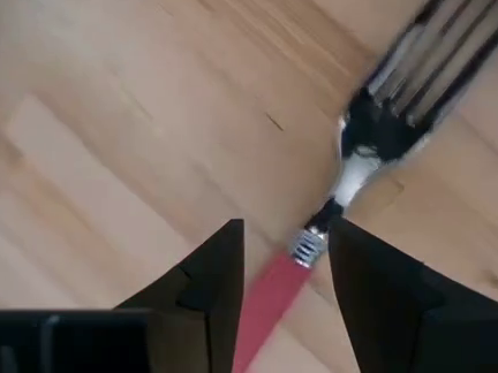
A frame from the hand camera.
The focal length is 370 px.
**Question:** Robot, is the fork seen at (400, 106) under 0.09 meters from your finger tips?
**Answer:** yes

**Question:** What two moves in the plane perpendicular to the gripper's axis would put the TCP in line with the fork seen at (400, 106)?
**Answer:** 0.036 meters right and 0.032 meters up

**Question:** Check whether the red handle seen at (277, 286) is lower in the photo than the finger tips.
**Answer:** yes

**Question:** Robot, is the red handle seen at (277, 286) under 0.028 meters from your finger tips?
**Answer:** no

